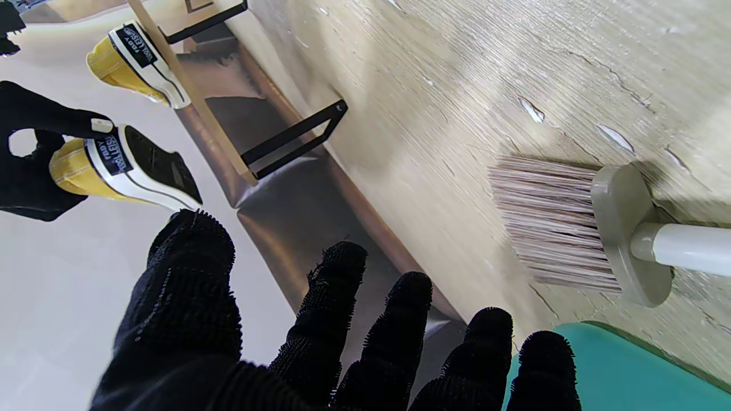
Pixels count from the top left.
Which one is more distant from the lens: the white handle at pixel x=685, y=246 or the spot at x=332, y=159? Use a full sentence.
Of the white handle at pixel x=685, y=246 and the spot at x=332, y=159, the more distant from the viewpoint is the spot at x=332, y=159.

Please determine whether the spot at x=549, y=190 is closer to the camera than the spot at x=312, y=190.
yes

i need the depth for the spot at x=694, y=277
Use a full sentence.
Looking through the camera, the spot at x=694, y=277 is about 14cm away.

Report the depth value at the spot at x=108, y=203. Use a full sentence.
In this image, the depth of the spot at x=108, y=203 is roughly 58cm.

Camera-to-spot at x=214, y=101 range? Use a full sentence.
Measured from the camera, the spot at x=214, y=101 is 69cm away.

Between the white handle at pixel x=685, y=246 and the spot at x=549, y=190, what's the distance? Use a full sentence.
The white handle at pixel x=685, y=246 and the spot at x=549, y=190 sit about 6cm from each other.

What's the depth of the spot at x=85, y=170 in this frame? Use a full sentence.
The spot at x=85, y=170 is at a depth of 26cm.

